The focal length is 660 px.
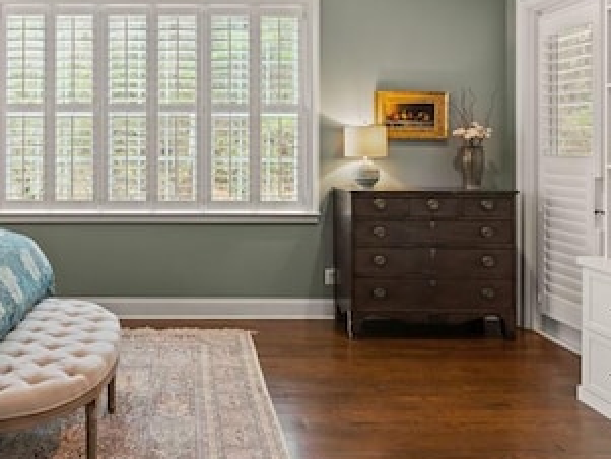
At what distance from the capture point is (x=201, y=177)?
15.8 ft

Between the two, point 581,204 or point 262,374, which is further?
point 581,204

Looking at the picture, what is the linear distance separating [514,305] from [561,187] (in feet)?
2.73

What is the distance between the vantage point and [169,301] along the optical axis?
15.9 feet

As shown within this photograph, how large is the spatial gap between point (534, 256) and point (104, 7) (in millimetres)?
3543

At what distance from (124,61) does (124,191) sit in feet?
3.17

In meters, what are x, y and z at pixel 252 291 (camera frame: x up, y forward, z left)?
(-0.45, 4.95, 0.41)

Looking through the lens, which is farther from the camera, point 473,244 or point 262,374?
point 473,244

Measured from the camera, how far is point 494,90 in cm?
510

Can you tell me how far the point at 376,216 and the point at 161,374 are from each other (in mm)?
1795

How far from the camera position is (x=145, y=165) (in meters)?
4.74

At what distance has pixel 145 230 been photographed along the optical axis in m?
4.75

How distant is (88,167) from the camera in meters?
4.67

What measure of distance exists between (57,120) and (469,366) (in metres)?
3.20

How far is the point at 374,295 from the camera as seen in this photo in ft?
15.0

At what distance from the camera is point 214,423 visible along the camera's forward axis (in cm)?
301

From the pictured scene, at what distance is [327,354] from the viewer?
4187 mm

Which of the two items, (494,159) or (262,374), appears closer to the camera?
(262,374)

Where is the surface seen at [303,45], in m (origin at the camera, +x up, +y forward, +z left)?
(1.37, 4.86, 0.02)

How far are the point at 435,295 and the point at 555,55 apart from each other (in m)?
1.79

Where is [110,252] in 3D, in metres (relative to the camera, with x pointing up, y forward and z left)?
(-0.17, 4.72, 1.44)
